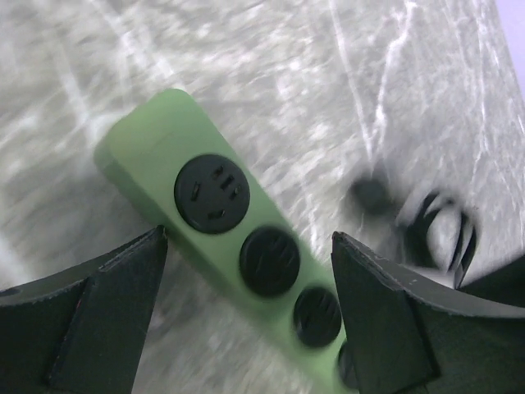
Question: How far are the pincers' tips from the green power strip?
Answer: about 5.2 cm

